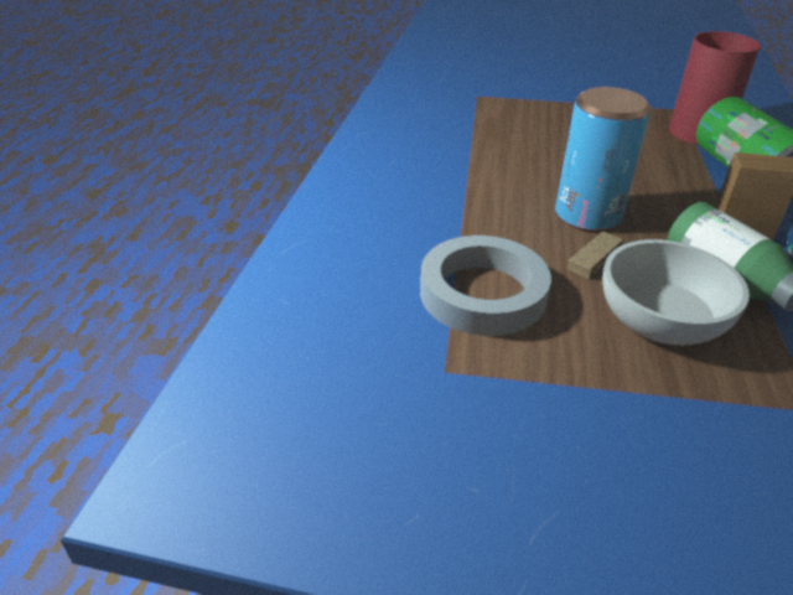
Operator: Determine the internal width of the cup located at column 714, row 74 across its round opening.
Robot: 7 centimeters.
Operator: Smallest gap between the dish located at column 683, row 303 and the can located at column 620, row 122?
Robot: 7 centimeters.
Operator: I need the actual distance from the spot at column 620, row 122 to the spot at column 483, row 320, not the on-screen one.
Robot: 22 centimeters.
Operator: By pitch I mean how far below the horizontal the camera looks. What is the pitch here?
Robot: 39 degrees.
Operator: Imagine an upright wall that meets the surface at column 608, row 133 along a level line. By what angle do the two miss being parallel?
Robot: 0 degrees.
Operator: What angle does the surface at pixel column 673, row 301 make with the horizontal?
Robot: 0 degrees.
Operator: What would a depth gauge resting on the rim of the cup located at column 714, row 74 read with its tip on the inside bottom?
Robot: 10 centimeters.
